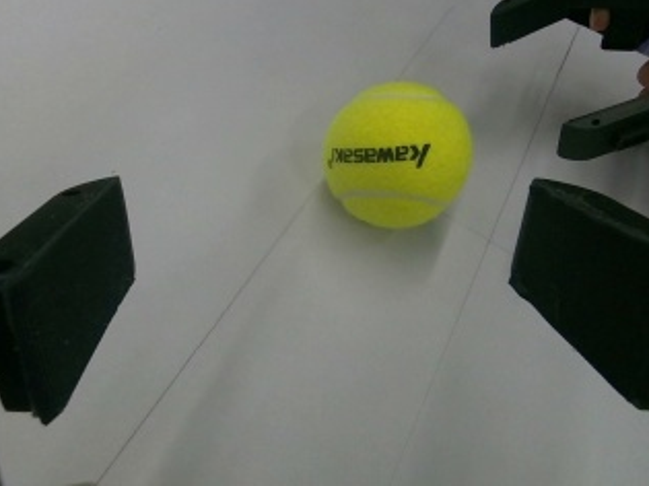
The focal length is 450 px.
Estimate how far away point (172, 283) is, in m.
0.193
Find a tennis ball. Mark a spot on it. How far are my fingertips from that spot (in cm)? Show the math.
Where the fingertips would meet: at (314, 219), depth: about 10.8 cm
Tennis ball: at (398, 132), depth: about 18.0 cm
Forward = object depth - fingertip depth = 18.0 - 10.8 = 7.2 cm
Right of the fingertips: about 3.7 cm
Down from the fingertips: about -3.8 cm
Straight-line distance = sqrt(forward^2 + right^2 + down^2) = sqrt(7.2^2 + 3.7^2 + (-3.8)^2) = 8.9 cm
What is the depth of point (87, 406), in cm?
16.3
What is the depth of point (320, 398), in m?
0.181
